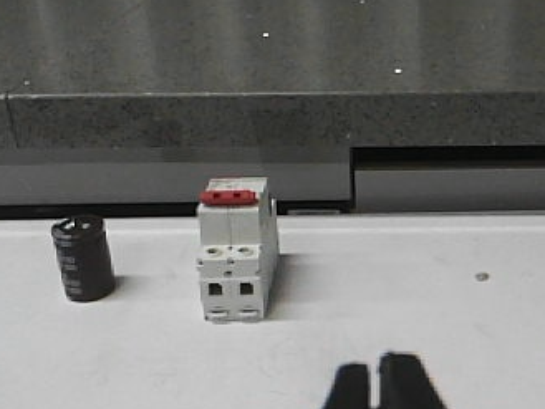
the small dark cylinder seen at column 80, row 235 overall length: 0.051 meters.
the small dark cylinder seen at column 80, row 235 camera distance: 0.479 meters.
